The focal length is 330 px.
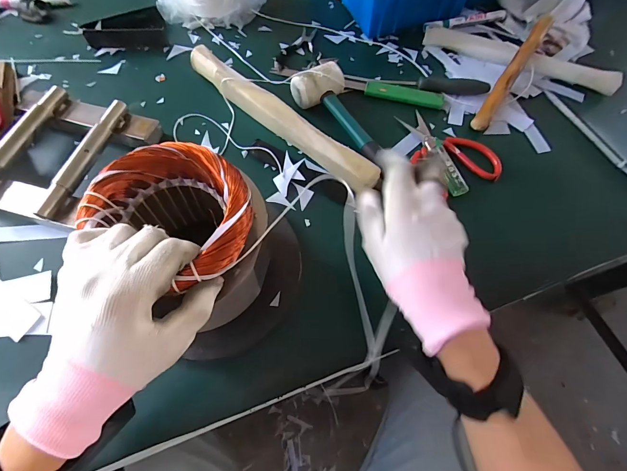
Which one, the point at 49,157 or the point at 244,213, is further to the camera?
the point at 49,157

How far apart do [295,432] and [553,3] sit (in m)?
1.109

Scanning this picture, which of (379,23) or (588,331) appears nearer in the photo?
(379,23)

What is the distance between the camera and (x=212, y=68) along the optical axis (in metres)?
0.465

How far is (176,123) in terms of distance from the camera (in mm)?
465

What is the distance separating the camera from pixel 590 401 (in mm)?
1076

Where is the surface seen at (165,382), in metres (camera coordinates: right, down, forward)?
(-0.150, 0.147, 0.329)

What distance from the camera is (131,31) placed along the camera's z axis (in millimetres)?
525

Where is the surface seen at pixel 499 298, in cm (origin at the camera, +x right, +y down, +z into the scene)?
(26.7, 9.0, 48.5)

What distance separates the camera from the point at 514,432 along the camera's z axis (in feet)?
0.778

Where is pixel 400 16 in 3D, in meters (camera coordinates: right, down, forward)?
(0.141, -0.356, 0.532)

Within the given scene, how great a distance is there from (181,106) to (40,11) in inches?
13.18

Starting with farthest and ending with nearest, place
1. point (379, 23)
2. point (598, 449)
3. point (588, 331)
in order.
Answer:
point (598, 449) > point (588, 331) > point (379, 23)

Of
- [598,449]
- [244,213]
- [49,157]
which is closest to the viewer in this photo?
[244,213]

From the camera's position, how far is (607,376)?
0.984 m

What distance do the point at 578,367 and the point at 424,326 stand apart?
116.7 centimetres

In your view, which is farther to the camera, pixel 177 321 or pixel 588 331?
pixel 588 331

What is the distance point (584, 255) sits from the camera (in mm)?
398

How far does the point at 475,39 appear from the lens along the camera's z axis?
0.541 metres

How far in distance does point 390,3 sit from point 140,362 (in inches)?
22.88

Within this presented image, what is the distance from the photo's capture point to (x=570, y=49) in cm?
52.2

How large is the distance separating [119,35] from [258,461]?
103.0cm

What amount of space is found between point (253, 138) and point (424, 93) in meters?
0.262
